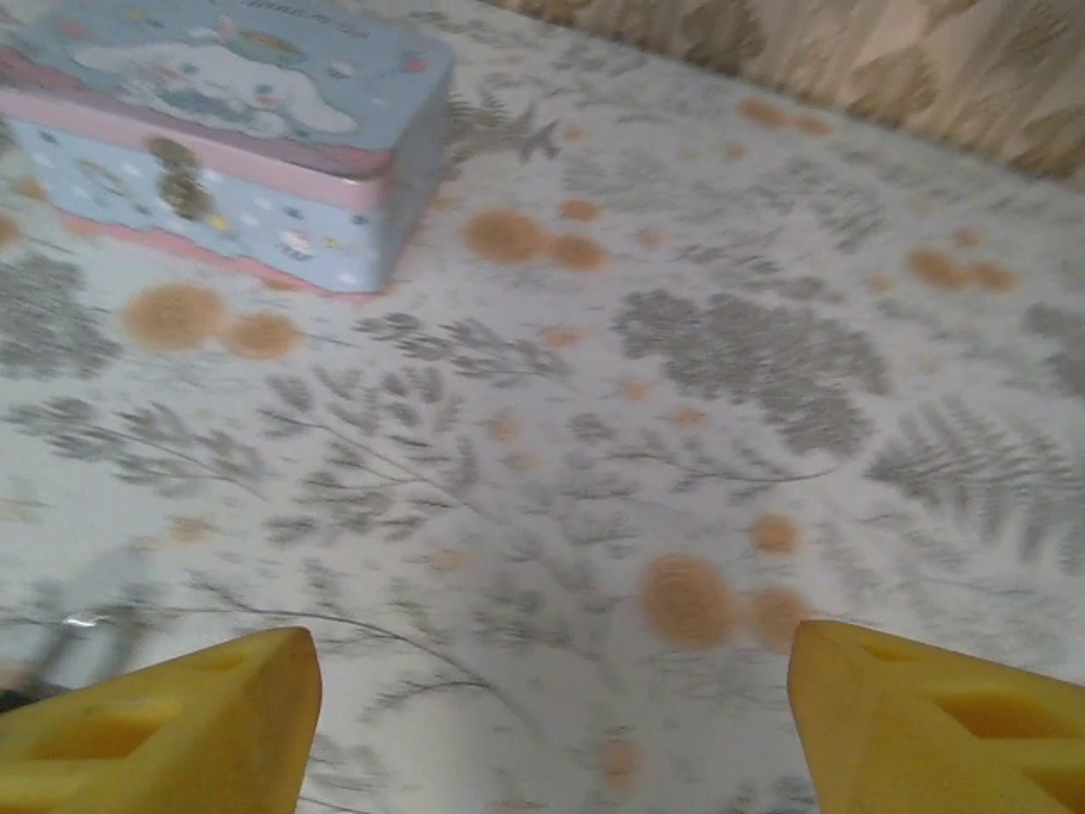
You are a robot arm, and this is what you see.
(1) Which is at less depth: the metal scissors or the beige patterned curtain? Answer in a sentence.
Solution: Of the metal scissors and the beige patterned curtain, nearest the camera position is the metal scissors.
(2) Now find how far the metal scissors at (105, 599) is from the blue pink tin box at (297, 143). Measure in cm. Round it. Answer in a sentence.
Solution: The blue pink tin box at (297, 143) and the metal scissors at (105, 599) are 19 centimeters apart.
